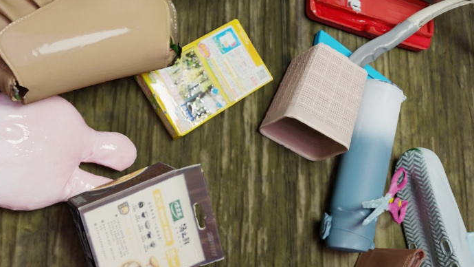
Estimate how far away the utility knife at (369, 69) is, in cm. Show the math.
Edge pixels: (314, 35), (394, 84)
True span across the line of sight ≈ 12.6 cm
Span in the image = √((394 − 314)² + (84 − 35)²) = 94 px
Focal length ≈ 630 px
Distance from the camera = focal length × true span ÷ span in the image = 630 × 12.6 ÷ 94 = 84.4 cm
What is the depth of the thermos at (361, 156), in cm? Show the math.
Edge pixels: (379, 80), (344, 251)
True span across the line of sight ≈ 22.0 cm
Span in the image = √((379 − 344)² + (251 − 80)²) = 175 px
Distance from the camera = focal length × true span ÷ span in the image = 630 × 22.0 ÷ 175 = 79.2 cm
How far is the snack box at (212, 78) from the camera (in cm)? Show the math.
Edge pixels: (154, 109), (254, 47)
True span across the line of sight ≈ 13.8 cm
Span in the image = √((254 − 154)² + (109 − 47)²) = 118 px
Distance from the camera = focal length × true span ÷ span in the image = 630 × 13.8 ÷ 118 = 73.7 cm
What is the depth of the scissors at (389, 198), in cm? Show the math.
Edge pixels: (400, 167), (400, 223)
True span across the line of sight ≈ 6.8 cm
Span in the image = 223 − 167 = 56 px
Distance from the camera = focal length × true span ÷ span in the image = 630 × 6.8 ÷ 56 = 76.5 cm
